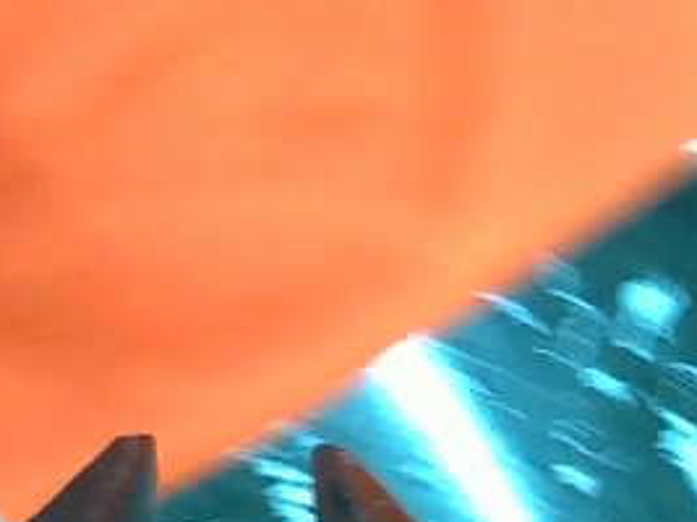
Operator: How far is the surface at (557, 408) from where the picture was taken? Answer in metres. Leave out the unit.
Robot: 0.304
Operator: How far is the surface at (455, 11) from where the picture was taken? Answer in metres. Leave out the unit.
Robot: 0.264
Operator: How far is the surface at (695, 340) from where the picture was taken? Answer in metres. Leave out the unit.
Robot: 0.312
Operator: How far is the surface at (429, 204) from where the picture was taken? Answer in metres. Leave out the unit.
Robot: 0.266
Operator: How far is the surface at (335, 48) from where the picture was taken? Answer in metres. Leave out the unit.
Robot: 0.256
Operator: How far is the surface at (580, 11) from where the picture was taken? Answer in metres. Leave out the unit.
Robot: 0.273
